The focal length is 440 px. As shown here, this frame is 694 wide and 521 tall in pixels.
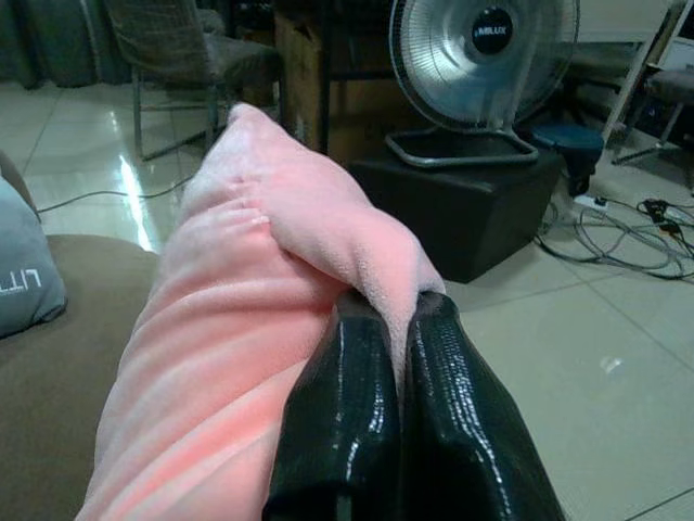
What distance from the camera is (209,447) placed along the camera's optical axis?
0.090 metres

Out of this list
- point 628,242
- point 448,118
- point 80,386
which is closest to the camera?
point 80,386

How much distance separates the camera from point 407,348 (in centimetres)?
7.4

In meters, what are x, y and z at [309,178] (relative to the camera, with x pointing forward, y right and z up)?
(0.166, -0.015, 0.031)

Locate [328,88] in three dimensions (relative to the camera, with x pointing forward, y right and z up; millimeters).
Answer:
(1183, -57, 461)

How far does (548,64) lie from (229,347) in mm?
1159

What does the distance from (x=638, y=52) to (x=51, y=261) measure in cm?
170.7

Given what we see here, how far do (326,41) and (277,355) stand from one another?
1.156m

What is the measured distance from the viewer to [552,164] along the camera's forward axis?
3.929 ft

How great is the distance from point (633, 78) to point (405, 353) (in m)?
1.790

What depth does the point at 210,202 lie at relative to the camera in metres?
0.170

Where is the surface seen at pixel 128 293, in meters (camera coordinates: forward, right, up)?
(0.608, -0.303, -0.044)

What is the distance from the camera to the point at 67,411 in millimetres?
451

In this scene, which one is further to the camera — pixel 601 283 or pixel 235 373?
pixel 601 283

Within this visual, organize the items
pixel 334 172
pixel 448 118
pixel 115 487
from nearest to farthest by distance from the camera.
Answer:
pixel 115 487, pixel 334 172, pixel 448 118

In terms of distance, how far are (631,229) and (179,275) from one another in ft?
5.477

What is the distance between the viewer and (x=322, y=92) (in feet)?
3.905

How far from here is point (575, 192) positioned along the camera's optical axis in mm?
1408

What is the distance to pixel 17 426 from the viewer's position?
17.13 inches

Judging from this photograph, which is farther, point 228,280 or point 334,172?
point 334,172

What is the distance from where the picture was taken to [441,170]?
1082mm

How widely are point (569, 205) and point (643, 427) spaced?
29.61 inches

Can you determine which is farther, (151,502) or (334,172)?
(334,172)
